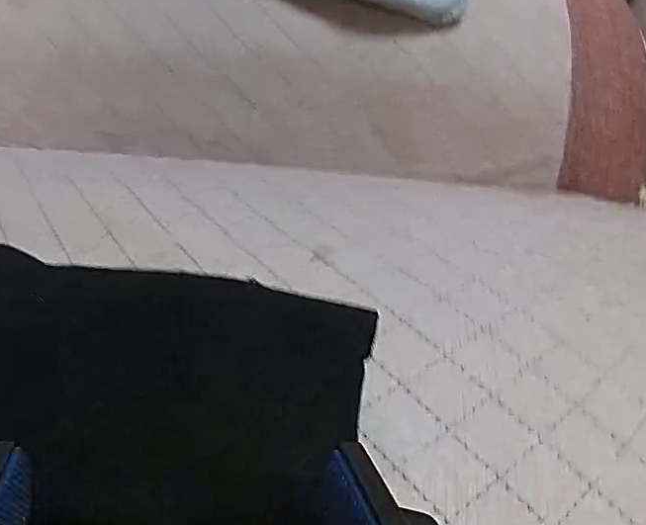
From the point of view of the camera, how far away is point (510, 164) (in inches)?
19.71

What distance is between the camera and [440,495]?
0.742 feet

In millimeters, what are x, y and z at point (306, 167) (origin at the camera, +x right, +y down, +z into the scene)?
(-13, -80, 520)

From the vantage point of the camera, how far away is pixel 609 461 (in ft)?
0.805

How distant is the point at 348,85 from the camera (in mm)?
496

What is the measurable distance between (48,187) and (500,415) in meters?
0.370

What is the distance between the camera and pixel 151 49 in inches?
20.11

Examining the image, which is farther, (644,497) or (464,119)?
(464,119)

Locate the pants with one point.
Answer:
(144, 421)

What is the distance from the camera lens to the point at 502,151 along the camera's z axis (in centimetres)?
49.8

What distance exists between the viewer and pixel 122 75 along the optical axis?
52.0 centimetres

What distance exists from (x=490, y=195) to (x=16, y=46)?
0.461 metres

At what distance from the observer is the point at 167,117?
1.722ft

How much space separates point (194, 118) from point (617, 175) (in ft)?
1.249

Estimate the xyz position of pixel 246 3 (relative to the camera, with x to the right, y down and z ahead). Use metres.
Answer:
(-0.056, -0.222, 0.491)

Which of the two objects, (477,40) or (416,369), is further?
(477,40)

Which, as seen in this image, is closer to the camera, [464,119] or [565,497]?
[565,497]

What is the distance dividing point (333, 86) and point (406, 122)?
0.066 meters
